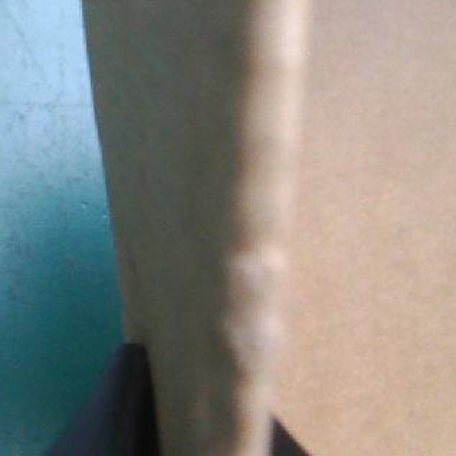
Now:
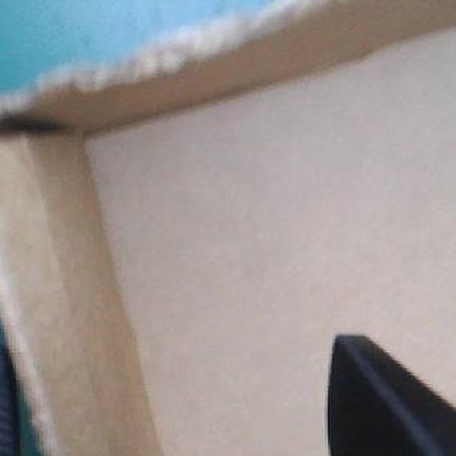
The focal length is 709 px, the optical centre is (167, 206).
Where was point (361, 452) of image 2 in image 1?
on the gripper
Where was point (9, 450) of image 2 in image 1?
on the gripper
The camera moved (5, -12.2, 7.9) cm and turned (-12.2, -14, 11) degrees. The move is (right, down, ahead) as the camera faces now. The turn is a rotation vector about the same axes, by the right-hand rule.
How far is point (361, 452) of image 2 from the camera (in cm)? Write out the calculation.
In image 1: it moves with the camera, so can't triangulate
Depth ≈ 10.3 cm
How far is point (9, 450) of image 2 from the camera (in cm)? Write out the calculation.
In image 1: it moves with the camera, so can't triangulate
Depth ≈ 11.1 cm
